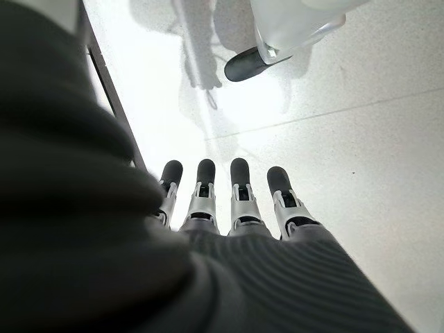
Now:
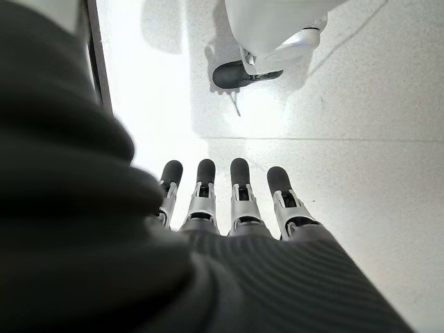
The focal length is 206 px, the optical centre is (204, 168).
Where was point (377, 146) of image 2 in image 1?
[408, 102]
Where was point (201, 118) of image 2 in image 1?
[220, 116]
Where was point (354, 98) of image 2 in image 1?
[375, 58]
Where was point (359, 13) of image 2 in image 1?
out of view
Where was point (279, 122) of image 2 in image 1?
[302, 101]
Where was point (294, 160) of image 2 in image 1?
[323, 137]
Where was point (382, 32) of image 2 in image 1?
out of view
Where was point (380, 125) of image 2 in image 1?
[407, 80]
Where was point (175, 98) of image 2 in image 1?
[190, 103]
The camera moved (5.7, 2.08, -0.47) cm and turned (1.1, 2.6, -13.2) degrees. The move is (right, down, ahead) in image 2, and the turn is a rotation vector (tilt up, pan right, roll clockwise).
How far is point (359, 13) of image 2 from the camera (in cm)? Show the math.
In image 1: out of view, so can't triangulate
Estimated depth: about 45.2 cm
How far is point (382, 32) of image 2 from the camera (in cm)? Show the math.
In image 1: out of view, so can't triangulate
Estimated depth: about 45.6 cm
